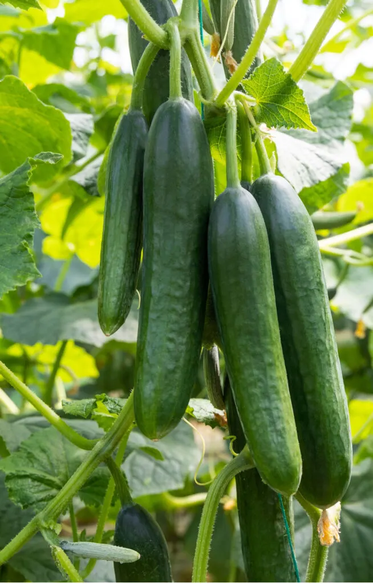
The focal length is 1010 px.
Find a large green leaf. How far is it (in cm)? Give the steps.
Pixel: (278, 97)
Edges: (256, 68), (312, 130)
Span in the image = sqrt((312 - 256)**2 + (130 - 68)**2) = 84 px
Actual span ~ 4.5 cm
Depth = focal length * actual span / span in the image = 1010 * 4.5 / 84 = 54.1 cm
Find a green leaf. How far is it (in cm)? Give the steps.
Pixel: (317, 146)
Edges: (298, 192), (343, 83)
Span in the image = sqrt((343 - 298)**2 + (192 - 83)**2) = 118 px
Actual span ~ 8.8 cm
Depth = focal length * actual span / span in the image = 1010 * 8.8 / 118 = 75.3 cm
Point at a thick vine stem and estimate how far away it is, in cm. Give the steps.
Pixel: (213, 510)
Edges: (191, 580), (245, 446)
Span in the image = sqrt((245 - 191)**2 + (580 - 446)**2) = 144 px
Actual span ~ 7.5 cm
Depth = focal length * actual span / span in the image = 1010 * 7.5 / 144 = 52.6 cm
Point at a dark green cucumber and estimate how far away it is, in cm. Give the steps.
Pixel: (171, 266)
Edges: (159, 437), (181, 98)
Span in the image = sqrt((181 - 159)**2 + (437 - 98)**2) = 340 px
Actual span ~ 16.5 cm
Depth = focal length * actual span / span in the image = 1010 * 16.5 / 340 = 49.0 cm
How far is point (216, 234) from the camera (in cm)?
48.7
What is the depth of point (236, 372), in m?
0.477
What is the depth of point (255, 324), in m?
0.477
